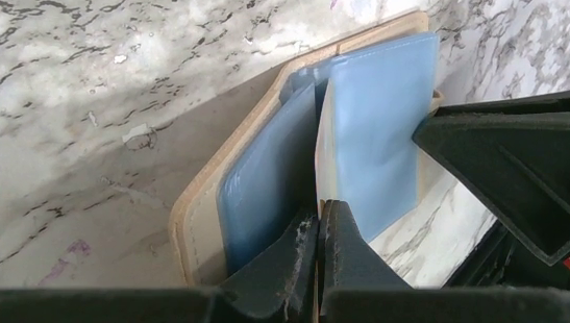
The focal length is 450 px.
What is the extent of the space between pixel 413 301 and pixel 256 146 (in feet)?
0.355

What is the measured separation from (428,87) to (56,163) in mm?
149

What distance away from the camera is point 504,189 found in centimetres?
18.7

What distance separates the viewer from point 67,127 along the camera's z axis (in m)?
0.112

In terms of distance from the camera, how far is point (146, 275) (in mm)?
141

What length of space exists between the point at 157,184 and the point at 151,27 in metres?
0.043

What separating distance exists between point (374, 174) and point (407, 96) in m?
0.037

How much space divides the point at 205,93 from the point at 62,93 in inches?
1.47

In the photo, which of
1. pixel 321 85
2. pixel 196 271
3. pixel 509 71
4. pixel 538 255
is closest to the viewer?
pixel 196 271

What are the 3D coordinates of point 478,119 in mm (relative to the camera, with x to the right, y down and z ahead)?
(83, -18, 185)

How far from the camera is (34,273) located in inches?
4.68

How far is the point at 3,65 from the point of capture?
100 millimetres

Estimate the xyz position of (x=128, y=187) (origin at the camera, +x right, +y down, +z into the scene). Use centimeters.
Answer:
(-4.1, 0.7, 12.8)

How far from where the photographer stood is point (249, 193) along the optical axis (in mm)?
141

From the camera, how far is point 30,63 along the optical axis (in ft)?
0.339

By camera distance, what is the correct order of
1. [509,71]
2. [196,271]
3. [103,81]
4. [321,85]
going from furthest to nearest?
[509,71], [321,85], [196,271], [103,81]

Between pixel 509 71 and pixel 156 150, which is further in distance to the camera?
pixel 509 71

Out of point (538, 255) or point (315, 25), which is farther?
point (538, 255)

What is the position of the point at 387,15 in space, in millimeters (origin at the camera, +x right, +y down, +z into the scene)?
(42, -59, 178)

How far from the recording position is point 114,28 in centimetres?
11.2

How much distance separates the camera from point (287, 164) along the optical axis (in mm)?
151

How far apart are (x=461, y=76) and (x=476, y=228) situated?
5.82 inches
